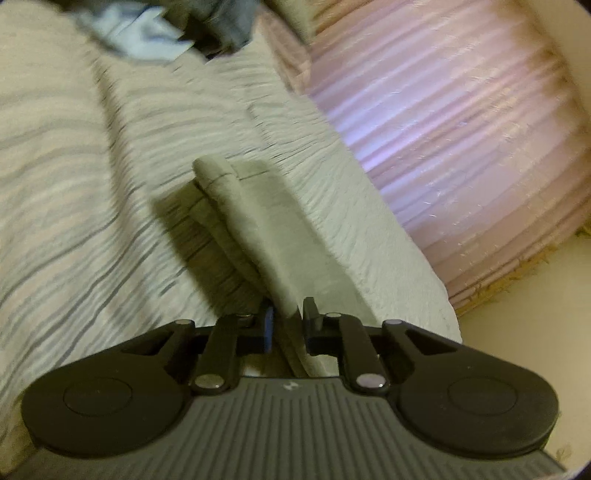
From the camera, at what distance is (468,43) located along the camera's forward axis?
994mm

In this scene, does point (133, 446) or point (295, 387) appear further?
point (295, 387)

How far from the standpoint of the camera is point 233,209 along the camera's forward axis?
0.454 feet

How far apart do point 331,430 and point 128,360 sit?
57 mm

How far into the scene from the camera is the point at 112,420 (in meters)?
0.040

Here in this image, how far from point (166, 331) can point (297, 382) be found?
0.166 feet

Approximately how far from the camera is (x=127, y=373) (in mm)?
57

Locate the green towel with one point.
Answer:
(255, 229)

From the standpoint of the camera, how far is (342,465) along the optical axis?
0.123 ft

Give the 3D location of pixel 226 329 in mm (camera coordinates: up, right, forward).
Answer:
(-30, -24, 89)

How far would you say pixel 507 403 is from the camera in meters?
0.042

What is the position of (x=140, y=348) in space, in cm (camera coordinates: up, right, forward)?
(-3.3, -4.9, 7.2)

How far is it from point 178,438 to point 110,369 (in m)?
0.031

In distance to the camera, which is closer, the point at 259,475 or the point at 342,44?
the point at 259,475

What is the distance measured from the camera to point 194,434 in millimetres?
43

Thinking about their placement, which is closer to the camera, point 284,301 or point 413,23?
point 284,301

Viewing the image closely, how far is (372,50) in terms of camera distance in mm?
1177
